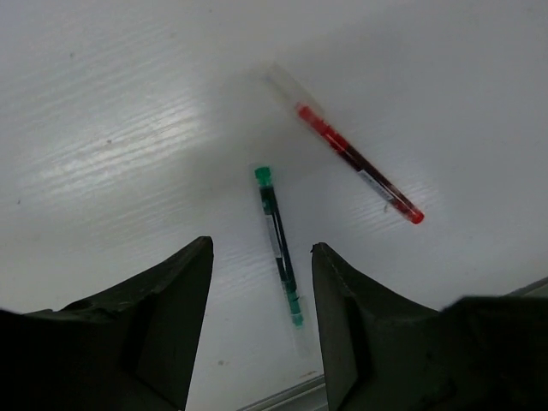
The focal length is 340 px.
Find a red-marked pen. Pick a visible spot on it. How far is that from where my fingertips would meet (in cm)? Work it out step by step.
Where the fingertips would meet: pixel (260, 246), depth ≈ 14.9 cm
Red-marked pen: pixel (306, 109), depth ≈ 20.4 cm
Ahead = object depth - fingertip depth = 20.4 - 14.9 = 5.5 cm
Right of the fingertips ≈ 2.6 cm
Down from the fingertips ≈ -7.7 cm
Total distance = sqrt(ahead^2 + right^2 + down^2) = sqrt(5.5^2 + 2.6^2 + (-7.7)^2) = 9.8 cm
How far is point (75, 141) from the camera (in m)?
0.191
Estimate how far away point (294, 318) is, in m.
0.239
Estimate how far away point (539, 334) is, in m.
0.032
